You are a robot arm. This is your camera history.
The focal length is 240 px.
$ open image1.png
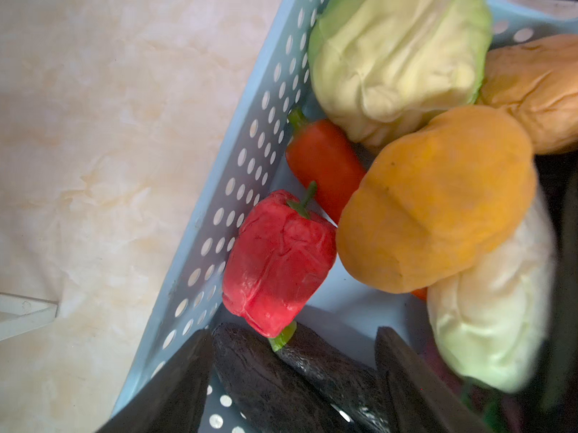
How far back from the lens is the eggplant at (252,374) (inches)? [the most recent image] 6.1
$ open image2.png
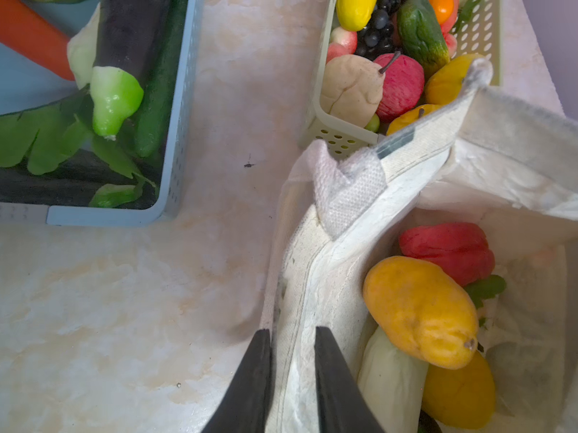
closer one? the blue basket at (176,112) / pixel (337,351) pixel (337,351)
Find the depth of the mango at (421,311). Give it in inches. 5.8
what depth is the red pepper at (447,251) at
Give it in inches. 6.9
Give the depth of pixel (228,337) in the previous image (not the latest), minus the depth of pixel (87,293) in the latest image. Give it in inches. -2.1
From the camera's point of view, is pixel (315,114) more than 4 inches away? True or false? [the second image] True.
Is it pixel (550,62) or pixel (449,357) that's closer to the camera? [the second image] pixel (449,357)
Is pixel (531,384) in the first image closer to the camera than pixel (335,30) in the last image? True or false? True.
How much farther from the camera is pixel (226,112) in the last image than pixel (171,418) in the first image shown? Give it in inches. 7.4
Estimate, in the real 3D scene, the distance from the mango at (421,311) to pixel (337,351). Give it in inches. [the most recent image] 3.9
